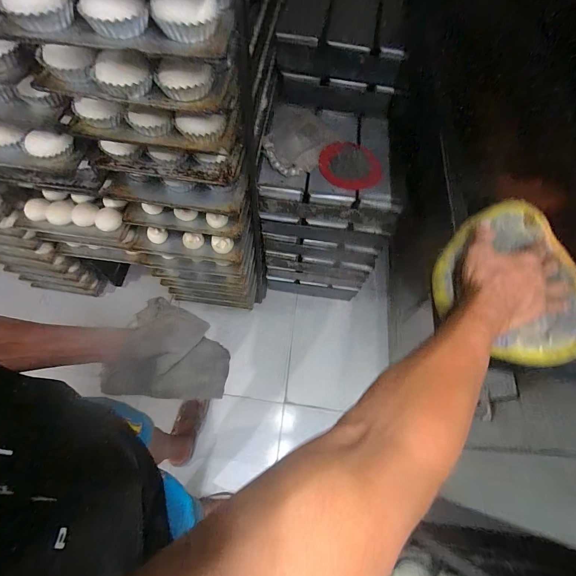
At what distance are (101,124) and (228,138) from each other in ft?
0.790

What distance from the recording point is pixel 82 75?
49.1 cm

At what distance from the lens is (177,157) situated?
639mm

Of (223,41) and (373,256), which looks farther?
(373,256)

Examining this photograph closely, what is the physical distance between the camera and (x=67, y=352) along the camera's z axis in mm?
419

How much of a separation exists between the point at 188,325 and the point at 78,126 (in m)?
0.438

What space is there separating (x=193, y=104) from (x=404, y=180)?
543 millimetres

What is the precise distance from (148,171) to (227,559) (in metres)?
0.721

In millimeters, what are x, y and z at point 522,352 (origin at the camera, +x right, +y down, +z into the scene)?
(273, 76, 345)

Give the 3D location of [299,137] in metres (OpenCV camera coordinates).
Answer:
(0.033, -0.441, 0.871)

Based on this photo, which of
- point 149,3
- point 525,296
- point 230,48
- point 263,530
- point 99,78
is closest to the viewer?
point 263,530

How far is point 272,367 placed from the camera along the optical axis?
135.6 cm

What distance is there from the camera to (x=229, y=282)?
986mm

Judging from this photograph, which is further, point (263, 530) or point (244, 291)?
point (244, 291)

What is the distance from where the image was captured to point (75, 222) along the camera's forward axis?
0.844m

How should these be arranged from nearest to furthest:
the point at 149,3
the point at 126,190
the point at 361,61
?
the point at 149,3 < the point at 126,190 < the point at 361,61

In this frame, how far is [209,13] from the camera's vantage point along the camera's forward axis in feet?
1.340

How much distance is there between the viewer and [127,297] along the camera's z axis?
1.405 metres

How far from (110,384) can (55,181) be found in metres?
0.545

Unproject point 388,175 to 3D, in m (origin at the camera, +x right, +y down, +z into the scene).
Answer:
(0.274, -0.306, 0.812)

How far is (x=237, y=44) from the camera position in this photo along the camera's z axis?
54.6 centimetres

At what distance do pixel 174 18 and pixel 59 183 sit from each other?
0.517 metres

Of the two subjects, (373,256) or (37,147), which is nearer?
(37,147)
